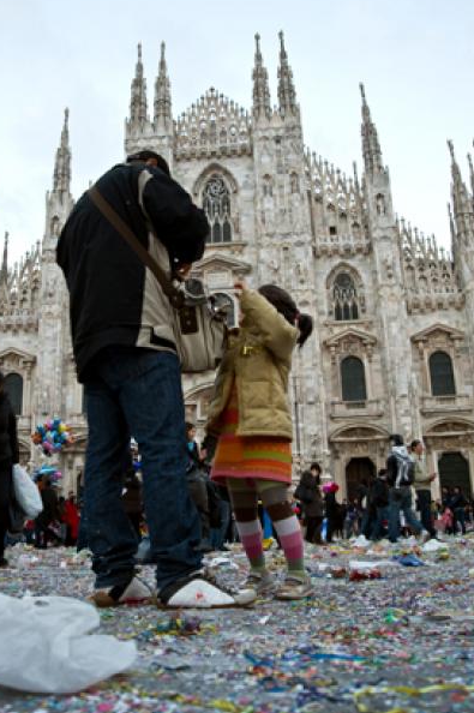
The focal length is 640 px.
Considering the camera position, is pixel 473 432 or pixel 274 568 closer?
pixel 274 568

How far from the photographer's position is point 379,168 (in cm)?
2566

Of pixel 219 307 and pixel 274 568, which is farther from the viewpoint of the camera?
pixel 274 568

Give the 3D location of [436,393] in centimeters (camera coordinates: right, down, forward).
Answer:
(741, 134, 2430)

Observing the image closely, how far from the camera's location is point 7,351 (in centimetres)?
2549

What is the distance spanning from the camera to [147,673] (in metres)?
1.87

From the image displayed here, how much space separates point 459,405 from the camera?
78.2 ft

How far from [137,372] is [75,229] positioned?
2.93ft

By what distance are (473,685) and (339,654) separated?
50 centimetres

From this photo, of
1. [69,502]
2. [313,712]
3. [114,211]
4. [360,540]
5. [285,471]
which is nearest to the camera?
[313,712]

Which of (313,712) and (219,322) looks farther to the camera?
(219,322)

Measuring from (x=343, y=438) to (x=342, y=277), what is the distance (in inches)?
255

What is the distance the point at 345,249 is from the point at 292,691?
24715 mm

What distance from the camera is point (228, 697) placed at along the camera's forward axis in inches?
64.7

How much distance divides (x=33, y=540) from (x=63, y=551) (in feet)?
15.7

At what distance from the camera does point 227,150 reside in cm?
2684

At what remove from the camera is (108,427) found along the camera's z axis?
10.7ft

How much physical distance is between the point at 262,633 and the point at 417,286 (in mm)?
24032

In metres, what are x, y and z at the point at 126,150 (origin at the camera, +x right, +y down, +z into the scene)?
(-4.72, -8.81, 26.80)

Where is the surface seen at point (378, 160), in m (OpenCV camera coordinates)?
(5.69, -7.92, 25.71)

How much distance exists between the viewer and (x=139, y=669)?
6.26ft

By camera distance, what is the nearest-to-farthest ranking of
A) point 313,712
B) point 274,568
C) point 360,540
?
1. point 313,712
2. point 274,568
3. point 360,540

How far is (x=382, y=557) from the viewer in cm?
690
